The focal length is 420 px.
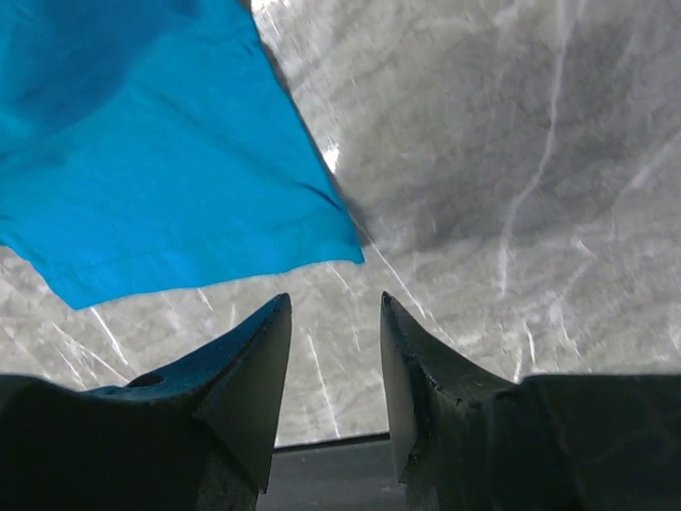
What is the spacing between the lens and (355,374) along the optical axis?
0.22m

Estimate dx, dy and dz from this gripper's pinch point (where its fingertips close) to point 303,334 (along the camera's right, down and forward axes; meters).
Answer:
(-0.017, 0.022, 0.060)

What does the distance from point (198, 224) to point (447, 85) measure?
11.4 centimetres

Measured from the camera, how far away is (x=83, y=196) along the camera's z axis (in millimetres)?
181

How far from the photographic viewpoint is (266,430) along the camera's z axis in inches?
4.35

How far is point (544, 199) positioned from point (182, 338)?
0.636ft

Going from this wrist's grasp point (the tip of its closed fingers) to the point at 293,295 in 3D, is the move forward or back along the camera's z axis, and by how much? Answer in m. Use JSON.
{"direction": "forward", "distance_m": 0.045}

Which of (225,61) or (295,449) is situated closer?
(225,61)

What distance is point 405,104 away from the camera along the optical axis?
0.13 m

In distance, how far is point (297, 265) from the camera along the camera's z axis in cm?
18.0

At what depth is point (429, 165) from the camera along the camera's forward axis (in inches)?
5.65

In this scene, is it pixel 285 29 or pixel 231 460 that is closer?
pixel 231 460

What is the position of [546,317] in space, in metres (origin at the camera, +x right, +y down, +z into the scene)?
(0.082, 0.027, 0.173)

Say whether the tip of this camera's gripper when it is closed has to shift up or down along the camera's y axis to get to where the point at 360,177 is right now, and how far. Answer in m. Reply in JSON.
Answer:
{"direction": "up", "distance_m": 0.046}

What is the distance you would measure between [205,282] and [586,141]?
0.544ft

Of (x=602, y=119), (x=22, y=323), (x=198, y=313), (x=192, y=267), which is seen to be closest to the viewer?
(x=602, y=119)

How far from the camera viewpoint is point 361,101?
0.14 meters

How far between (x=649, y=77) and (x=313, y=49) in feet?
0.32

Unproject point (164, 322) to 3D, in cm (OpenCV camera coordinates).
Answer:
(-10.0, 3.7, 22.6)

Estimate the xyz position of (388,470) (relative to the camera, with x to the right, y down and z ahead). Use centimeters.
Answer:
(2.6, 14.1, 27.0)

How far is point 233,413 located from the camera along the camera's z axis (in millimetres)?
81

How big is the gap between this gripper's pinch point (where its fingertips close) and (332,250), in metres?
0.03

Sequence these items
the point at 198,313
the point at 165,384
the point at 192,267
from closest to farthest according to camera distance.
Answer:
the point at 165,384, the point at 192,267, the point at 198,313

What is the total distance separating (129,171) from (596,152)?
0.17m

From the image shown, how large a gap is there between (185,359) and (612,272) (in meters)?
0.15

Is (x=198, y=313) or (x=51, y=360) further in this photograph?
(x=51, y=360)

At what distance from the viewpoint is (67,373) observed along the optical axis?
0.28m
